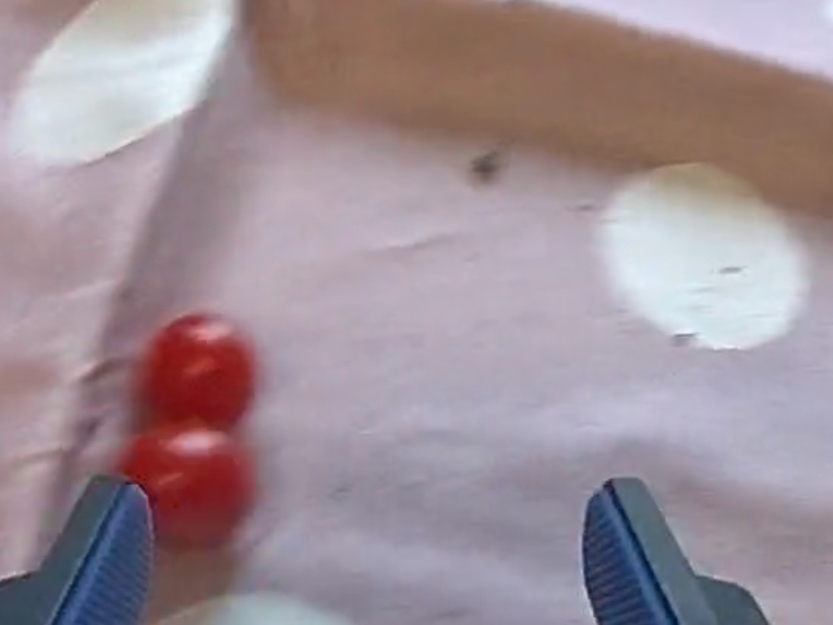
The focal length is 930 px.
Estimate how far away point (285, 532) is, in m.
0.203
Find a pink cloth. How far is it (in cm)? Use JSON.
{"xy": [70, 9], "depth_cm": 27.3}
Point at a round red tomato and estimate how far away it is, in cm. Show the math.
Pixel: (195, 479)
Opposite edges: (164, 425), (226, 541)
Apparent size = sqrt((226 - 164)^2 + (541 - 425)^2) = 132 px
Physical size ≈ 2.7 cm
Depth = focal length * physical size / apparent size = 930 * 2.7 / 132 = 19.0 cm
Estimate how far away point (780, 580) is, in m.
0.208
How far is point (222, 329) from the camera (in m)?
0.205
